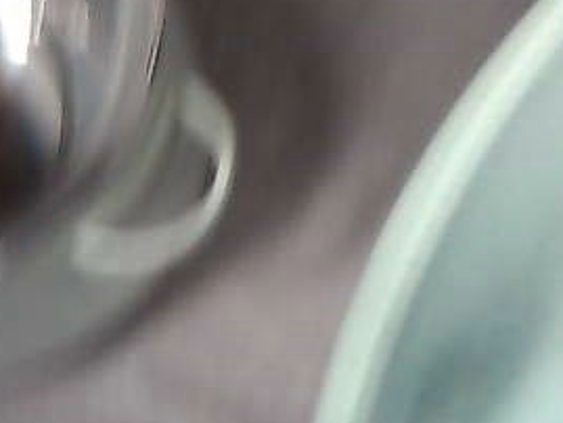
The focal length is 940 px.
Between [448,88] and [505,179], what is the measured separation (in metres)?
0.362

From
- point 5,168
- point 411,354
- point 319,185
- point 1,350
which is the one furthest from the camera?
point 319,185

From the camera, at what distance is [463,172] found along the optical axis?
10.0 cm

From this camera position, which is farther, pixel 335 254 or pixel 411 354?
pixel 335 254

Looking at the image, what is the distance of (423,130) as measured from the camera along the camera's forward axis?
18.56 inches

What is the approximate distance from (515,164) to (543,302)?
26mm

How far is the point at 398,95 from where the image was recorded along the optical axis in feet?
1.571

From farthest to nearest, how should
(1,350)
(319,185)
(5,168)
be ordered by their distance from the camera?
(319,185), (5,168), (1,350)

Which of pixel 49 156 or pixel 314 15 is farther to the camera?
pixel 314 15

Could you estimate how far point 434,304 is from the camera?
0.125 metres

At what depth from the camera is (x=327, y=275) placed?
44.6 centimetres

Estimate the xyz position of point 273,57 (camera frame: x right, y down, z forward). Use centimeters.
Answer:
(-0.4, -7.7, 48.8)

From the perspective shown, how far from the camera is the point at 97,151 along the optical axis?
0.326 m

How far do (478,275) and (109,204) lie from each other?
8.61 inches

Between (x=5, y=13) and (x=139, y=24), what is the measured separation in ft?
0.416

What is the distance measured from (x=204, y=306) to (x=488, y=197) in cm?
32.5

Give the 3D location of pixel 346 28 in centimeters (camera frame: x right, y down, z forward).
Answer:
(3.3, -9.2, 49.3)

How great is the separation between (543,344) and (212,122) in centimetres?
21.6

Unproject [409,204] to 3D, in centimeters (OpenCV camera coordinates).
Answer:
(1.4, -0.1, 10.2)

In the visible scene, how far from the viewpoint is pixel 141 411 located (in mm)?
422

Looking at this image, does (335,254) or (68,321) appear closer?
(68,321)

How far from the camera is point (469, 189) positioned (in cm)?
11.2

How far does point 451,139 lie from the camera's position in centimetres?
10.2
